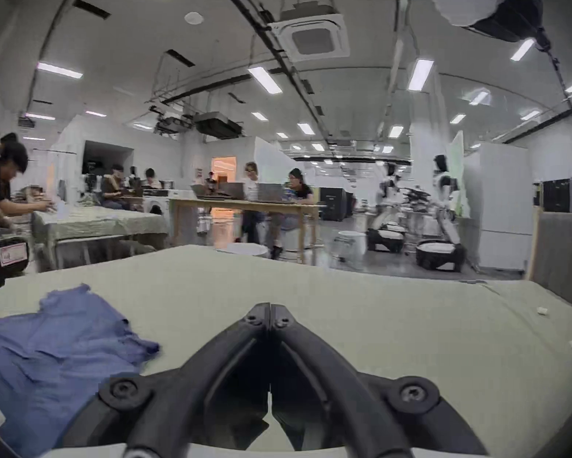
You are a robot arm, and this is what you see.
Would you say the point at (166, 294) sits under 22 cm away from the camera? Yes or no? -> No
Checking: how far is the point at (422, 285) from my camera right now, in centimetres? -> 72.6
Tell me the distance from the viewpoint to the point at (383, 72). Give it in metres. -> 4.750
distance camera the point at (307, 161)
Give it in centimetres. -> 887.9
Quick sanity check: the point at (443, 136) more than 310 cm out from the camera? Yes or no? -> Yes
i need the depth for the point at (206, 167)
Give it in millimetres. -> 7679
